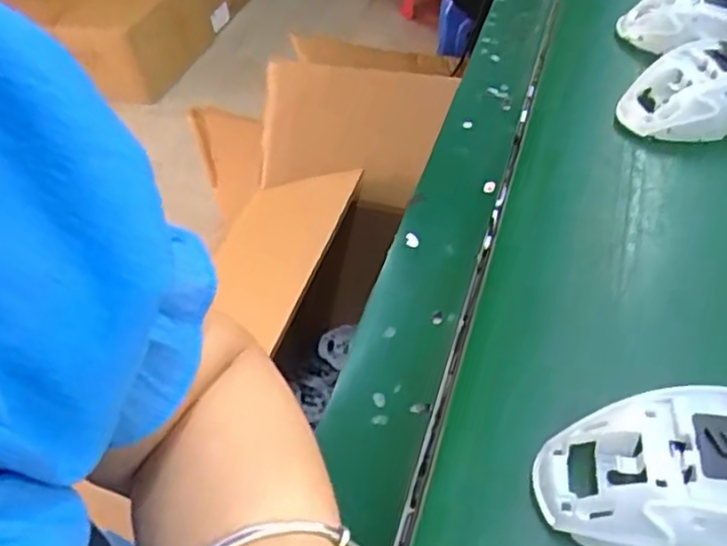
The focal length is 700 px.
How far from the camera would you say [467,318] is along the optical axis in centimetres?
35.6

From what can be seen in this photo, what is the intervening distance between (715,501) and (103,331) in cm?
21.1

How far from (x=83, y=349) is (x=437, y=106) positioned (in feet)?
2.37

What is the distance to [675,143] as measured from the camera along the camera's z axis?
0.42 meters

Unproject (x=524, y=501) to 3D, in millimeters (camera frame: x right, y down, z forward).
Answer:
(68, 95, 293)

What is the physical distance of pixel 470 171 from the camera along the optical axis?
1.383 ft

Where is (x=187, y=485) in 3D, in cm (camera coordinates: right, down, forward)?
(-5.9, 7.2, 24.4)

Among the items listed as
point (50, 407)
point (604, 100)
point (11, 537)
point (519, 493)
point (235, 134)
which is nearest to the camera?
point (11, 537)

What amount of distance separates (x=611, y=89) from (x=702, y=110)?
0.07m

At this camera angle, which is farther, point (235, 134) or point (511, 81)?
point (235, 134)

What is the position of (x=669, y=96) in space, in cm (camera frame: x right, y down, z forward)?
(19.4, -11.1, 42.9)

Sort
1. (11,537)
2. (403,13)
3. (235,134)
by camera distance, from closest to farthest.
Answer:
1. (11,537)
2. (235,134)
3. (403,13)

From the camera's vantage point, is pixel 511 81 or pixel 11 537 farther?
pixel 511 81

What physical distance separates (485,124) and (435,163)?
0.05 metres

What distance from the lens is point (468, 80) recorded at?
1.608 ft

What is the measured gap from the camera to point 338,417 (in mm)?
325

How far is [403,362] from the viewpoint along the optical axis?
337 mm

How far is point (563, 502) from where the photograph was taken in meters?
0.27

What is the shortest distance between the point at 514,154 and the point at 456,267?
107 mm

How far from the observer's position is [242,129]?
1049mm

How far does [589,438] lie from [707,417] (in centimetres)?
4.5

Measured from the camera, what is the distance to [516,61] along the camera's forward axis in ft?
1.60

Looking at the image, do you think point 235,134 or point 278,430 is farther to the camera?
point 235,134
